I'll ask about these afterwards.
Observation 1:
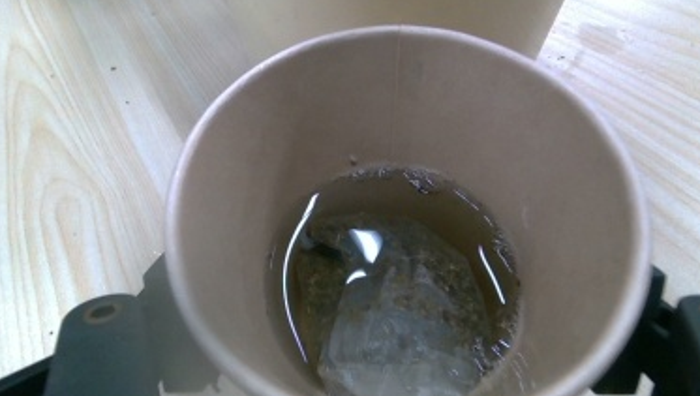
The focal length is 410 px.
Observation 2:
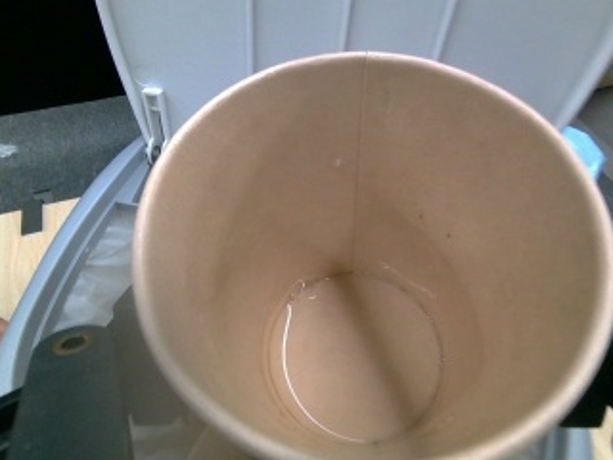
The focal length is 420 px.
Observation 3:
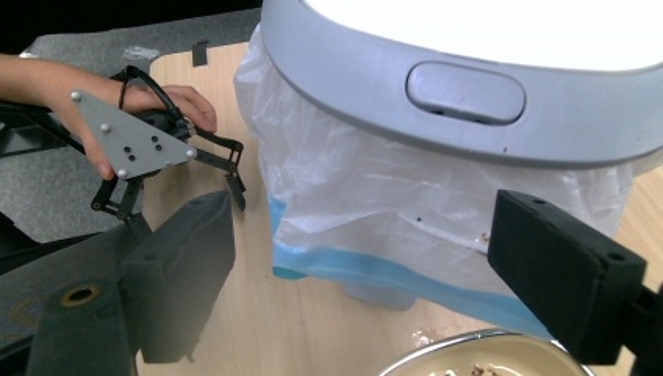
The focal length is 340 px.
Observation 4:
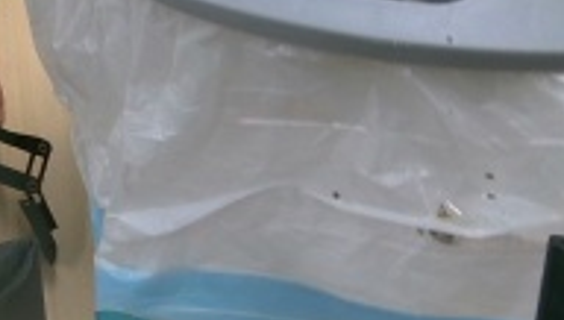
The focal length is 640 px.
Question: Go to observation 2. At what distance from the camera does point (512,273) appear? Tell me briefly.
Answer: Roughly 9.3cm.

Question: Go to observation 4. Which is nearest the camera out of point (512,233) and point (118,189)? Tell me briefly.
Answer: Closer: point (512,233)

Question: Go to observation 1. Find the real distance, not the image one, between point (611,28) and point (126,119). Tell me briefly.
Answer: 24.6cm or so.

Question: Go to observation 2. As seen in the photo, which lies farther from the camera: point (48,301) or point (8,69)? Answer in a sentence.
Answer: The farther one is point (8,69).

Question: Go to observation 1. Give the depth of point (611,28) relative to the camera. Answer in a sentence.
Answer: It's about 20.9cm away.

